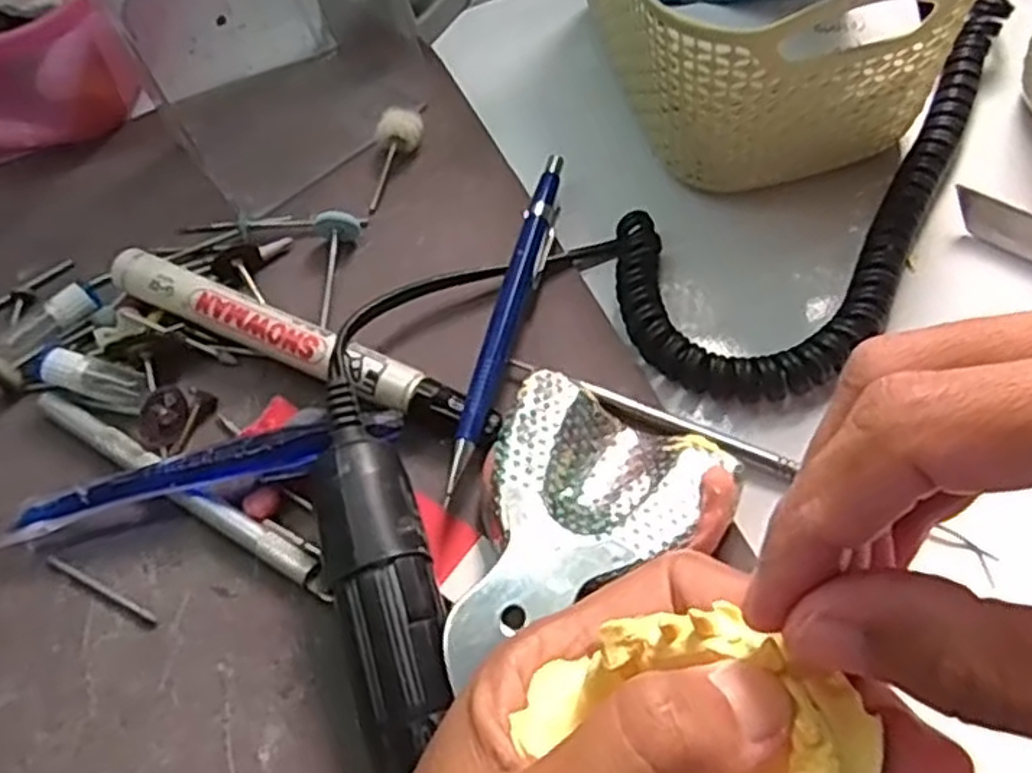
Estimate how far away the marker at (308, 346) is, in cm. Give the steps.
Edges: (111, 262), (459, 415)
Real size parallel to the image plane ≈ 12.5 cm
Size in pixels = √((459 - 111)² + (415 - 262)²) = 380 px
Focal length ≈ 840 px
Distance = focal length × real size / size in pixels = 840 × 12.5 / 380 = 27.6 cm
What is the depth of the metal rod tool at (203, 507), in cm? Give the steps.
Edges: (40, 394), (319, 579)
Real size parallel to the image plane ≈ 10.3 cm
Size in pixels = √((319 - 40)² + (579 - 394)²) = 335 px
Distance = focal length × real size / size in pixels = 840 × 10.3 / 335 = 25.8 cm
